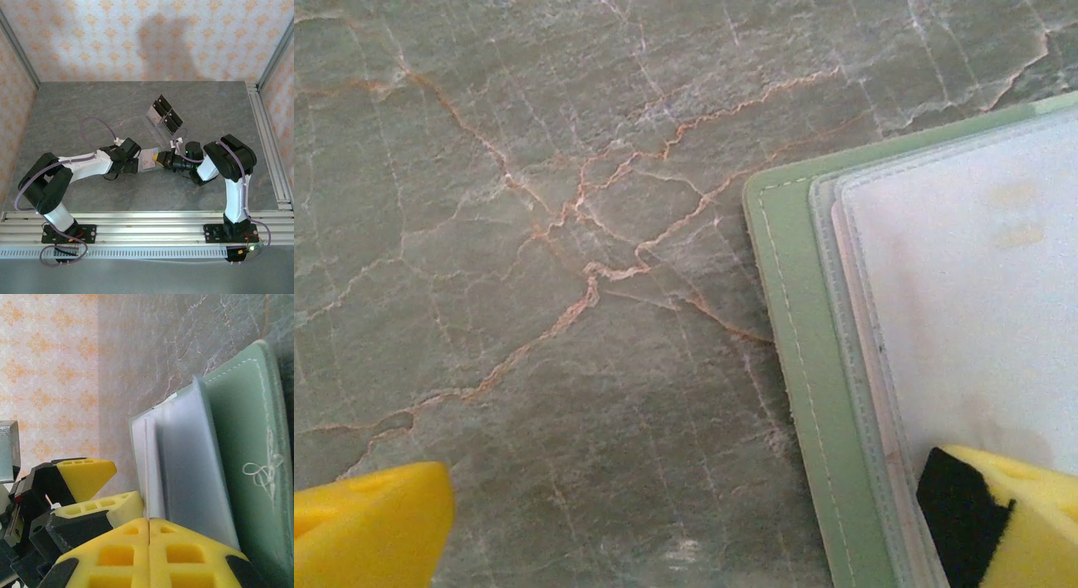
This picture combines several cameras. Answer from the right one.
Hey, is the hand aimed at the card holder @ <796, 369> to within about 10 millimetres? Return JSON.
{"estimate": false}
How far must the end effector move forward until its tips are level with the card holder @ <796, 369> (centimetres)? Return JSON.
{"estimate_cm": 1.6}
